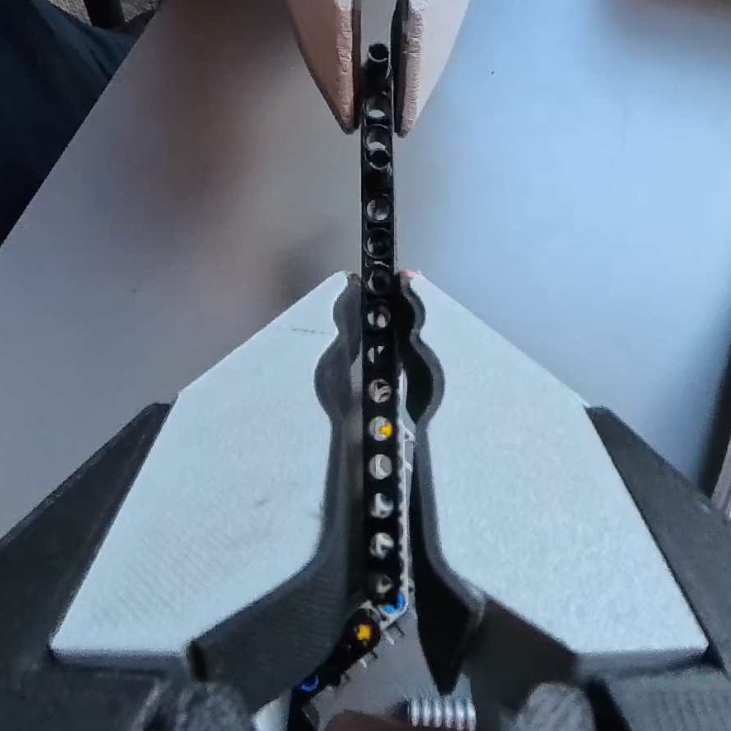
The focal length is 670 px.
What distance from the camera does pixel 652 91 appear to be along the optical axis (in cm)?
23.4

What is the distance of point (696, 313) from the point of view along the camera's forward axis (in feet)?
0.693

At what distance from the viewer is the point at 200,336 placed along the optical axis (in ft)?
0.715

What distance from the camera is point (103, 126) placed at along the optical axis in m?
0.241

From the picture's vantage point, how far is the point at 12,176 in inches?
11.46

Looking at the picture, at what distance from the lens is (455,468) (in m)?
0.086

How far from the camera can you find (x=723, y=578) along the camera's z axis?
7.2 cm

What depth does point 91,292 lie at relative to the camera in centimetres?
22.4
